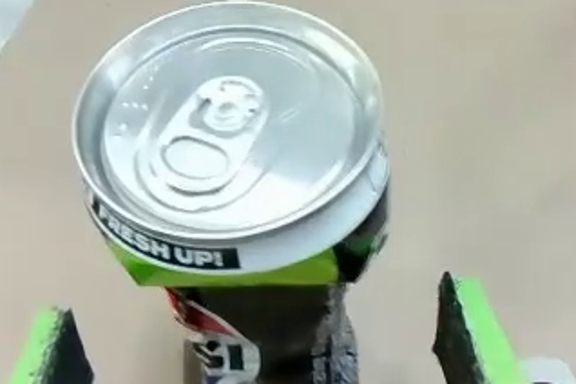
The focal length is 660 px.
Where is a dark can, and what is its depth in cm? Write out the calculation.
Position in the image: (227, 125)
Opposite edges: (107, 241), (387, 214)
Apparent size = √((387 − 107)² + (241 − 214)²) = 281 px
True size ≈ 4.8 cm
Distance from the camera = focal length × true size ÷ apparent size = 660 × 4.8 ÷ 281 = 11.3 cm
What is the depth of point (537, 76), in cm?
27.5
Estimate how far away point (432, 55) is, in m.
0.289
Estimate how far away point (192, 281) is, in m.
0.108
